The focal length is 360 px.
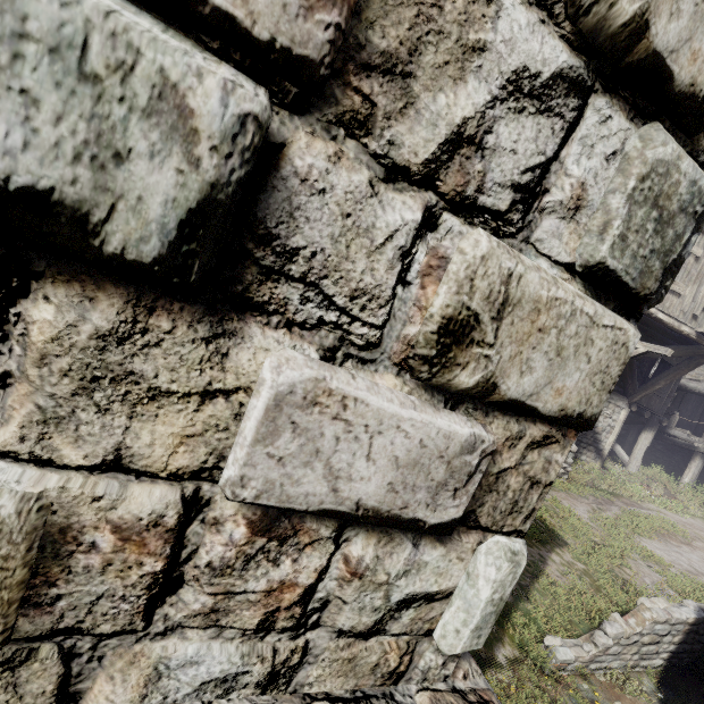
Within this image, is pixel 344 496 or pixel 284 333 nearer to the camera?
pixel 284 333

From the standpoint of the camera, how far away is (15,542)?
104 centimetres

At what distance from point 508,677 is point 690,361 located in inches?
527

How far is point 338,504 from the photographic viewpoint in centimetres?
135

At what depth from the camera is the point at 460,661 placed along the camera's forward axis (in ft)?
7.11

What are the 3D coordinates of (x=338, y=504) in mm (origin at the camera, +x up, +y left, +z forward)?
(-568, 50, 1348)

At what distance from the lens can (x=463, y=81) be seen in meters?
1.15

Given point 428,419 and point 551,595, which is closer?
point 428,419

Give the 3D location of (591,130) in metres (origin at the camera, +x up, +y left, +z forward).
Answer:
(0.82, -0.89, 1.35)

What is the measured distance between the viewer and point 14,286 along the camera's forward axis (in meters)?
0.91

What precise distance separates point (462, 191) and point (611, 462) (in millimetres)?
19437

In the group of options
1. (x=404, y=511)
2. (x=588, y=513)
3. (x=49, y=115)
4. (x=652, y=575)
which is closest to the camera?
(x=49, y=115)

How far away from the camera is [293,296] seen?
1.15 m

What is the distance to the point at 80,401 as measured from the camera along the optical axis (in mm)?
1030

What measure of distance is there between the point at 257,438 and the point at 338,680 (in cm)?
140

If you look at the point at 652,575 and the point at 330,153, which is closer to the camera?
the point at 330,153

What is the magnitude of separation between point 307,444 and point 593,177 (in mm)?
1484

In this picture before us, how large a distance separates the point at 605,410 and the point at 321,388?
16.5 metres

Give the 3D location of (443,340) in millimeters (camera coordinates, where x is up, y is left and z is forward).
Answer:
(42, -325, 1299)

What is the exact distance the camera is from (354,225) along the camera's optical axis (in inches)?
45.5

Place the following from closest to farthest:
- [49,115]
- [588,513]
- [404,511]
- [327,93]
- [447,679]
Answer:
[49,115] → [327,93] → [404,511] → [447,679] → [588,513]

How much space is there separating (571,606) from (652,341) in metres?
12.9

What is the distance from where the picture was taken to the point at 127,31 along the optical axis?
31.2 inches
